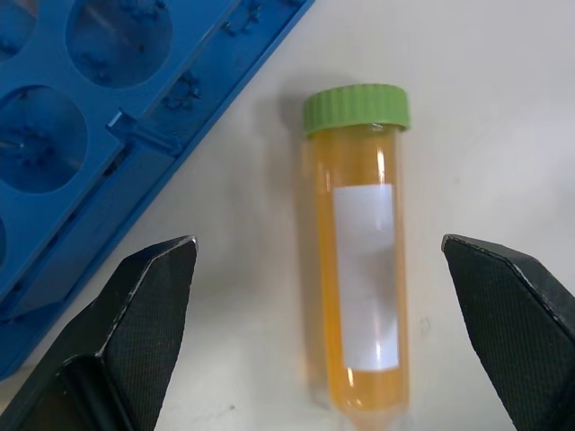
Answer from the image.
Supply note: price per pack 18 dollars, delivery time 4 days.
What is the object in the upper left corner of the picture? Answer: It is a blue plastic rack with round holes.
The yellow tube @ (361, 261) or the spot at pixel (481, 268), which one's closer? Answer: The spot at pixel (481, 268).
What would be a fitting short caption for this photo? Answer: Capped tube between gripper fingers
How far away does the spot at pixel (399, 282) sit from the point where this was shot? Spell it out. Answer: Twelve centimetres.
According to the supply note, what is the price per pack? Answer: 18 dollars
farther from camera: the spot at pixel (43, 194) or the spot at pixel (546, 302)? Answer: The spot at pixel (43, 194).
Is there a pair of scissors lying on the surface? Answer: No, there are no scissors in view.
